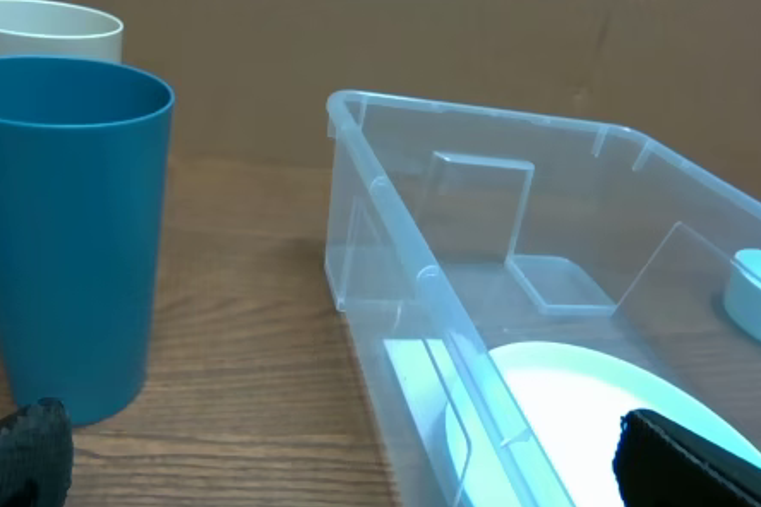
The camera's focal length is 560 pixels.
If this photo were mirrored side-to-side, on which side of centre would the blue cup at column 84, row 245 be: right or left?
right
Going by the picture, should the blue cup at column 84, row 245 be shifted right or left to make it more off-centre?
left
